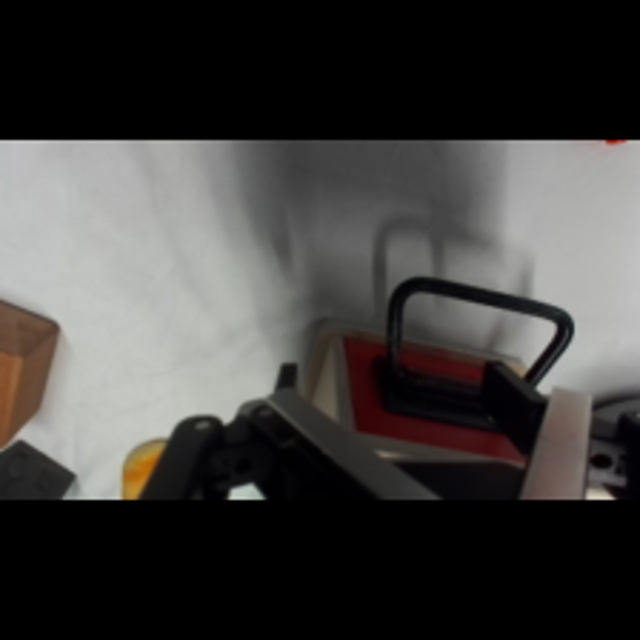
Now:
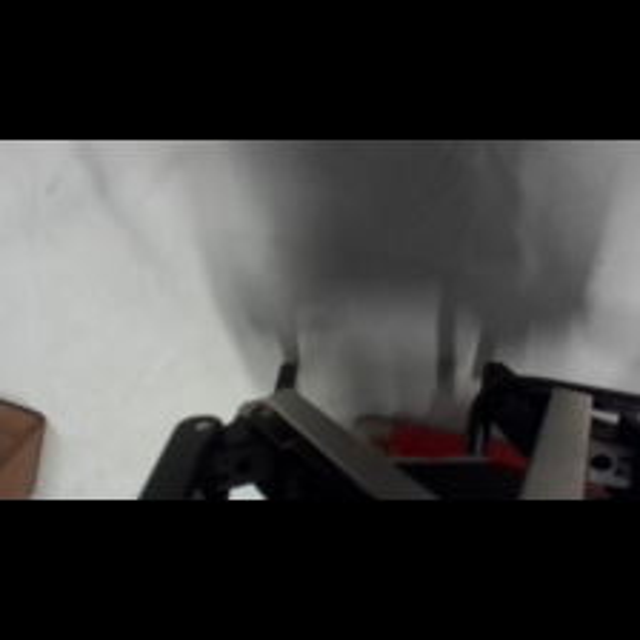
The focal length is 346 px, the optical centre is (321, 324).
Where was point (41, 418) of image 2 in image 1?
[56, 327]
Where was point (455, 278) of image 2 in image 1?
[384, 196]
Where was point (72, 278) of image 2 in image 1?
[96, 194]
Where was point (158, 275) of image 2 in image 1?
[164, 192]
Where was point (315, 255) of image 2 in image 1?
[283, 176]
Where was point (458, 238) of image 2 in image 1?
[383, 164]
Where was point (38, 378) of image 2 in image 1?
[58, 287]
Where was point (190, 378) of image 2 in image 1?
[185, 285]
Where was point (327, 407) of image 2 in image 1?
[294, 310]
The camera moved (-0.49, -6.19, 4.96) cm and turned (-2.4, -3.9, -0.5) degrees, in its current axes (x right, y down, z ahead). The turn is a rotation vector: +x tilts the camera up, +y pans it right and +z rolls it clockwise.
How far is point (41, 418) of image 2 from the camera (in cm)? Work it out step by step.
Same point in image 1: (56, 327)
Lens distortion: small
With the camera's turn undone = (56, 327) rotated by (2.4, 3.9, 0.5) degrees = (91, 311)
Shift in y = 311 - 418 = -107 px
Pixels from centre = 311 - 324 = -13 px
Depth = (focal length * move down - pixels from centre * move ahead) / shift = (346 * (-6.19) - (-13) * 4.96) / (-107) = (-2141.74 - (-64.48)) / (-107) = -2077.26 / (-107) = 19.4 cm
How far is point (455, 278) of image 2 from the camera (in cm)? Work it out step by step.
Same point in image 1: (384, 196)
Lens distortion: small
With the camera's turn undone = (384, 196) rotated by (2.4, 3.9, 0.5) degrees = (411, 178)
Shift in y = 178 - 278 = -100 px
Pixels from centre = 178 - 324 = -146 px
Depth = (focal length * move down - pixels from centre * move ahead) / shift = (346 * (-6.19) - (-146) * 4.96) / (-100) = (-2141.74 - (-724.16)) / (-100) = -1417.58 / (-100) = 14.2 cm
